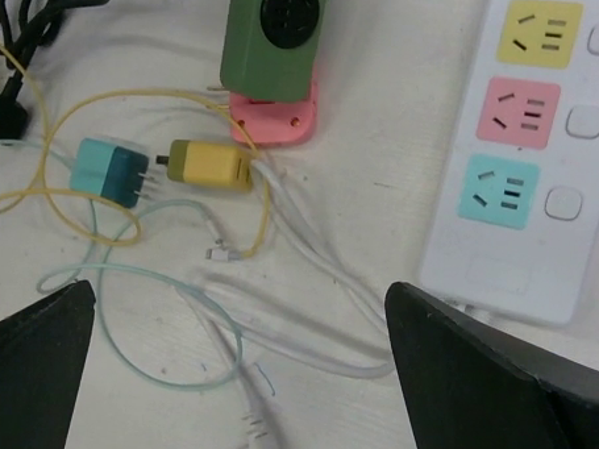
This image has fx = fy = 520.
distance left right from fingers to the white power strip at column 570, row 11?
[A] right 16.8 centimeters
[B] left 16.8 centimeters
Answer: A
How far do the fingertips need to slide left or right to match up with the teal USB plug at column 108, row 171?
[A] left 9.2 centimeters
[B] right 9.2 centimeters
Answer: A
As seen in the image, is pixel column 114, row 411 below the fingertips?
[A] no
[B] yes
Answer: B
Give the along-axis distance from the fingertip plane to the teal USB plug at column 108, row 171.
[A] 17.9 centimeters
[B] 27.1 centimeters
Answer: A
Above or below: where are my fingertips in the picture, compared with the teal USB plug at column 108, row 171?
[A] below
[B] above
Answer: A
